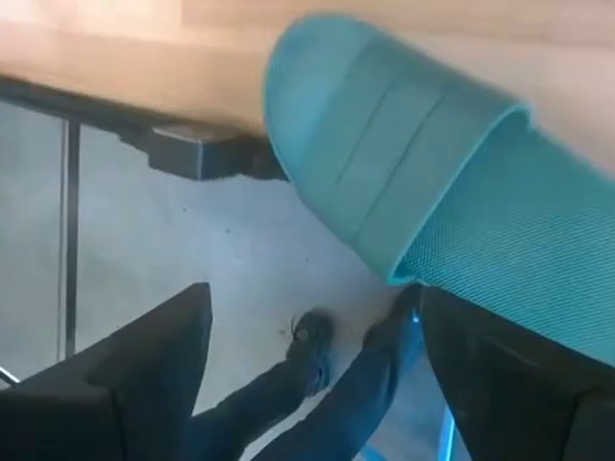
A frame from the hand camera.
Prompt: You're trying to reach the dark green slide. Move left or right? Tell me briefly.
Response: Compared with the jaws, the dark green slide is off to the right.

Prompt: What's the depth of the dark green slide in this frame? Tell me briefly.
Response: The dark green slide lies at roughly 19.2 cm from the camera.

